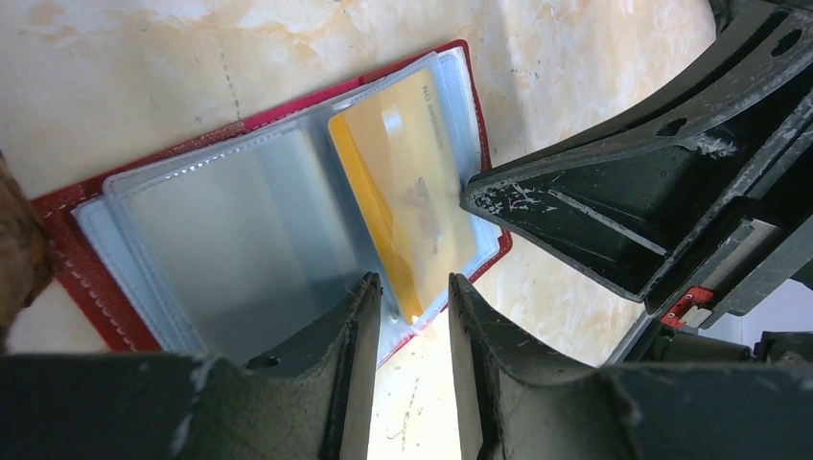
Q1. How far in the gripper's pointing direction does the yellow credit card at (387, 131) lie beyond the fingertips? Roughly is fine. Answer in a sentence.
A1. The remaining forward travel before the fingers are even with the yellow credit card at (387, 131) is 4 centimetres.

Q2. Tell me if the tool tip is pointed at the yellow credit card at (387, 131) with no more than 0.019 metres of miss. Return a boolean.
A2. false

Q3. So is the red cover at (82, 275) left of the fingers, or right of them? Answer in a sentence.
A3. To center on the red cover at (82, 275), the arm must translate left.

